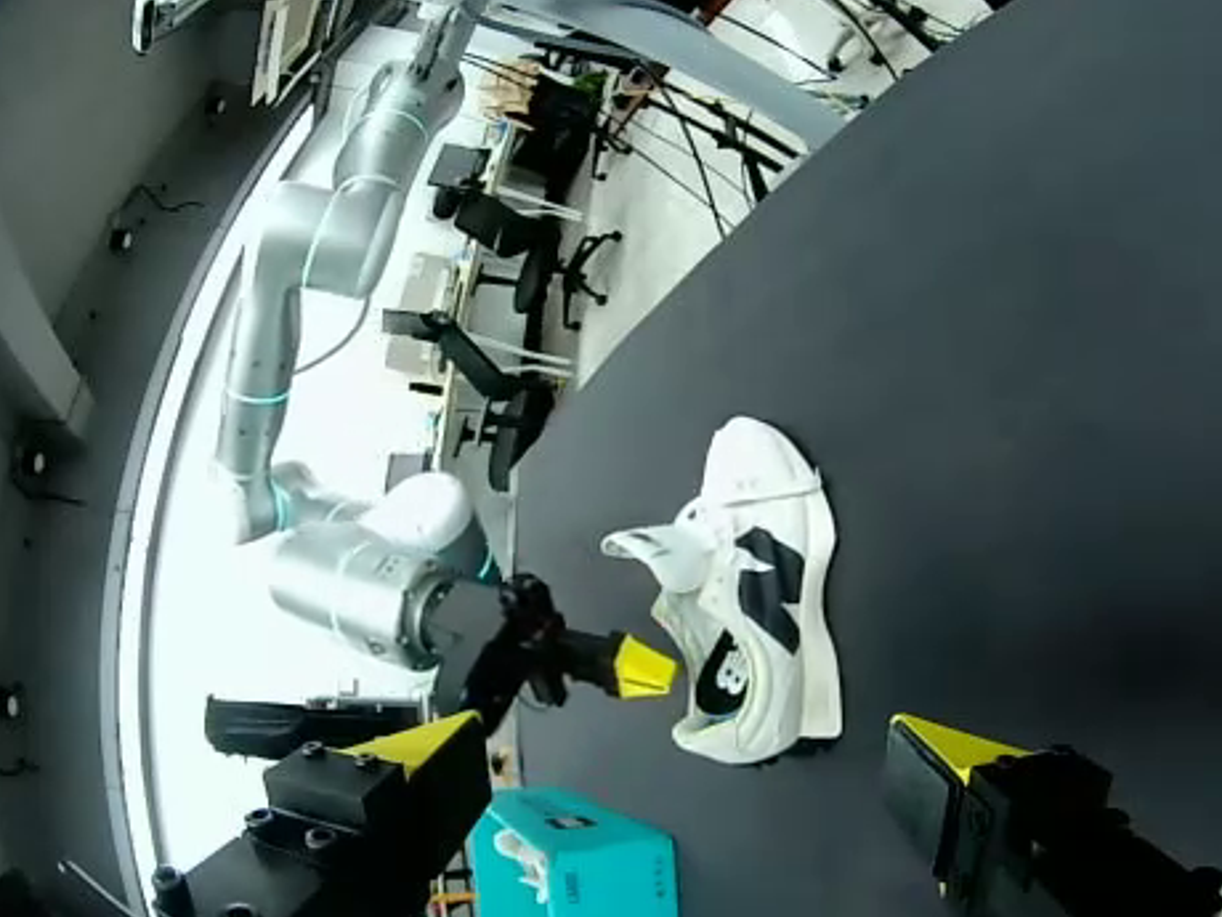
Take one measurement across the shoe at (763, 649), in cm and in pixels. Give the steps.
True span ≈ 21.0 cm
Opposite edges: (701, 489), (798, 739)
Apparent span = √((798 - 701)² + (739 - 489)²) = 268 px
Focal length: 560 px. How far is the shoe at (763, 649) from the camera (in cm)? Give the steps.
Depth = focal length · true span / apparent span = 560 · 21.0 / 268 = 43.9 cm
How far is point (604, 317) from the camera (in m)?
2.986
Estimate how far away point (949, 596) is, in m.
0.345
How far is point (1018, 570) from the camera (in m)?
0.304
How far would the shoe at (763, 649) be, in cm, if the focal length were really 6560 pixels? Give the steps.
Depth = focal length · true span / apparent span = 6560 · 21.0 / 268 = 514.0 cm
